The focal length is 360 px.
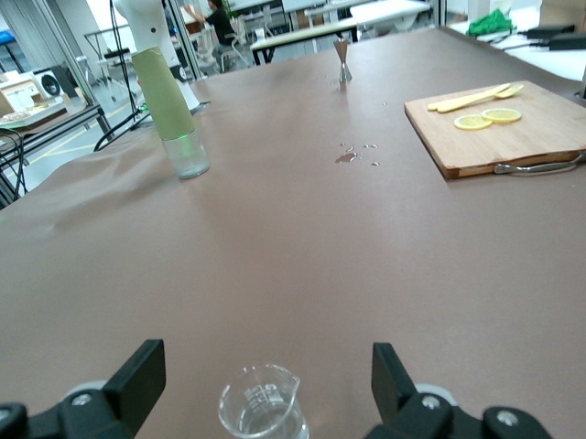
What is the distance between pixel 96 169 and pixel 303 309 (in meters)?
0.762

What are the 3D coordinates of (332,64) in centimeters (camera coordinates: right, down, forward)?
(14.5, -60.2, 135.3)

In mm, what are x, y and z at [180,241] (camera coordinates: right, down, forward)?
(-162, 30, 503)

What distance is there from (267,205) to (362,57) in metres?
1.051

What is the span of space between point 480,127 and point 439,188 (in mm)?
166

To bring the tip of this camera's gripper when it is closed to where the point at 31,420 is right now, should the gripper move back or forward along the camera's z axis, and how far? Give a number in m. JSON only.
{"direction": "back", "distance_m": 0.061}

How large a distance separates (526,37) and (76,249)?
129.6cm

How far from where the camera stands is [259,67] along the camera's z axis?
169.3cm

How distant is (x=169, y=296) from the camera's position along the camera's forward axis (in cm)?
40.6

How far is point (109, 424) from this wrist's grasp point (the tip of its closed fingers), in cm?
8.2

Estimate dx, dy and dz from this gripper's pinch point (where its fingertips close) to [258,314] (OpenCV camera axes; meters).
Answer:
(-0.026, 0.033, 0.189)

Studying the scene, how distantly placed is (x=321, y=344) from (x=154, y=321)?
0.188 metres

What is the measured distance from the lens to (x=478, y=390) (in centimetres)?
24.4

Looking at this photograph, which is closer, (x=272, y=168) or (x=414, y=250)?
(x=414, y=250)

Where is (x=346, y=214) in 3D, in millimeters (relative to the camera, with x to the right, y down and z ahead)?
(68, -9, 469)

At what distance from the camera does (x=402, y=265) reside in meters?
0.366

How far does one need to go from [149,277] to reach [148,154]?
54.4cm

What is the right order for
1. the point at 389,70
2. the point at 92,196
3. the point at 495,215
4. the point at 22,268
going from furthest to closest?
the point at 389,70
the point at 92,196
the point at 22,268
the point at 495,215

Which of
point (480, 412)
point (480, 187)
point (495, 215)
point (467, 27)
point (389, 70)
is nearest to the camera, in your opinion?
point (480, 412)

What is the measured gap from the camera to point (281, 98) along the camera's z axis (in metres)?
1.070

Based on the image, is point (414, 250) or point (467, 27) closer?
point (414, 250)

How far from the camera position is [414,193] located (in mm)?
475

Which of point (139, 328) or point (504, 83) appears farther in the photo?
point (504, 83)

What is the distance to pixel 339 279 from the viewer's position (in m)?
0.370

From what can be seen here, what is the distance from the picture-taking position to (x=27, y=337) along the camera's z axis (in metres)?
0.400

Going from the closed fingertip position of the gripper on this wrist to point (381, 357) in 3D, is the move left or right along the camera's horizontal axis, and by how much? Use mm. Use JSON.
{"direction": "right", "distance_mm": 44}

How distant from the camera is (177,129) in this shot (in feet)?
2.136
